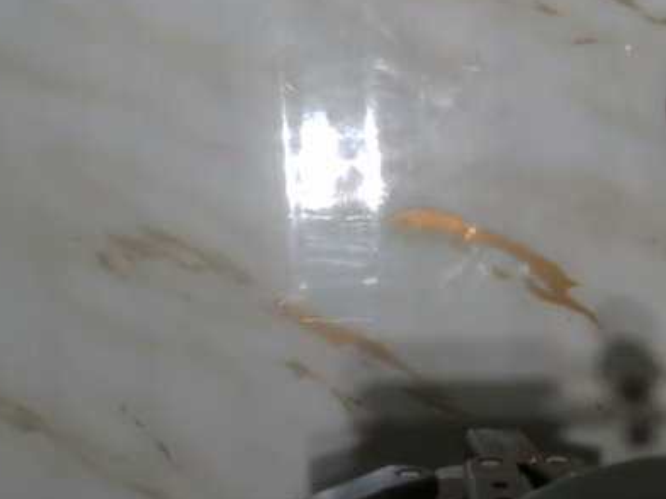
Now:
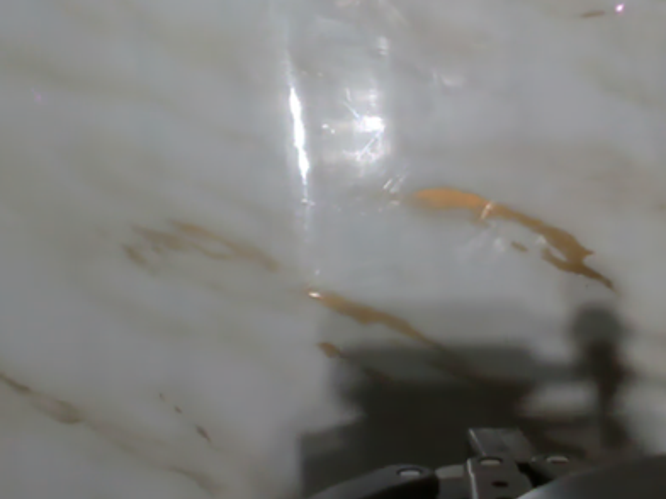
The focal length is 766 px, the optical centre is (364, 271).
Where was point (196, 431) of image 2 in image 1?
[158, 448]
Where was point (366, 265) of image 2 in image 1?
[343, 285]
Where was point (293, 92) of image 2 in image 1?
[277, 105]
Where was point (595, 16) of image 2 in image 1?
[588, 43]
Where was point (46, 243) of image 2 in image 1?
[18, 245]
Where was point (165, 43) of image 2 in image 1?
[152, 50]
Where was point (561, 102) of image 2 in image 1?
[551, 129]
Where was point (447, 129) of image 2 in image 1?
[433, 150]
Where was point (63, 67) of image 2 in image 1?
[48, 69]
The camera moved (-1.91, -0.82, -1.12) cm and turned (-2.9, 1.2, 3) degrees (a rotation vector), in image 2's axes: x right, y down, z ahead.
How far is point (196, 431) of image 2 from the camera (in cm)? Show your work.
Same point in image 1: (158, 448)
Lens distortion: small
With the camera's turn undone = (158, 448) rotated by (2.9, -1.2, -3) degrees = (152, 419)
Shift in x = 152 - 196 = -44 px
Pixels from centre = 152 - 364 = -212 px
Depth = (focal length · move right - pixels from centre · move ahead) / shift = (766 · (-1.91) - (-212) · (-1.12)) / (-44) = (-1463.06 - 237.44) / (-44) = -1700.5 / (-44) = 38.6 cm
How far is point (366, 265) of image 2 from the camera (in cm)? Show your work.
Same point in image 1: (343, 285)
Lens distortion: small
With the camera's turn undone = (343, 285) rotated by (2.9, -1.2, -3) degrees = (327, 248)
Shift in x = 327 - 366 = -39 px
Pixels from centre = 327 - 364 = -37 px
Depth = (focal length · move right - pixels from centre · move ahead) / shift = (766 · (-1.91) - (-37) · (-1.12)) / (-39) = (-1463.06 - 41.44) / (-39) = -1504.5 / (-39) = 38.6 cm
